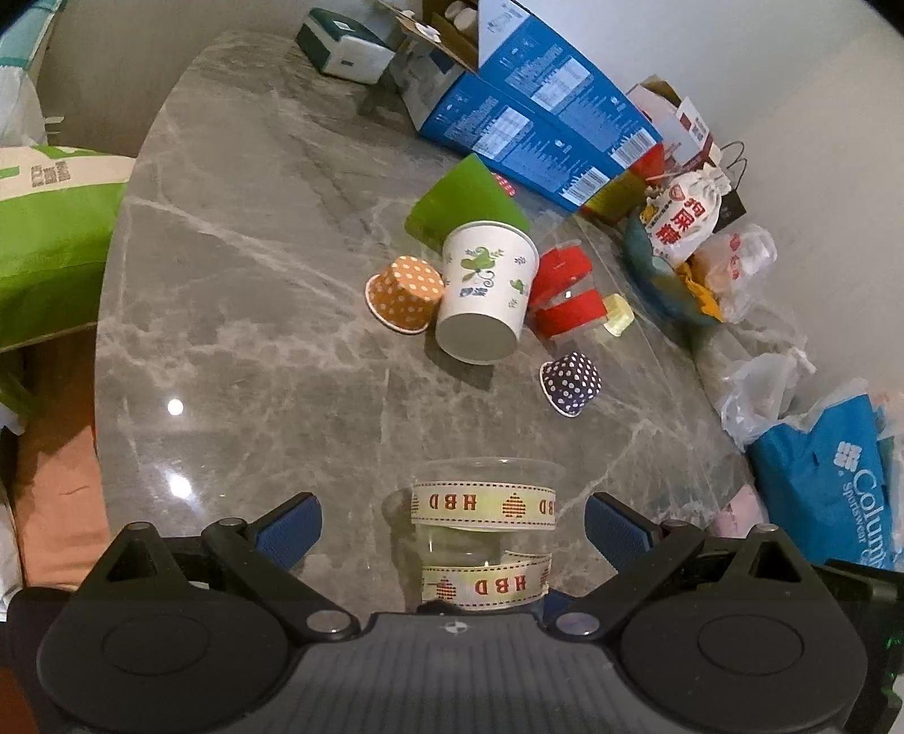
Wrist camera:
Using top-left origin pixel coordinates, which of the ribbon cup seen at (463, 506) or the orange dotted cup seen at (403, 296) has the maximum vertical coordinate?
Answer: the ribbon cup
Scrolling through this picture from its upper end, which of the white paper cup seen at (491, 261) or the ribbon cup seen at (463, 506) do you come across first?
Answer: the white paper cup
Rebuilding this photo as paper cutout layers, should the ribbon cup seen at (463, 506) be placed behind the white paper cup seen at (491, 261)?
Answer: no
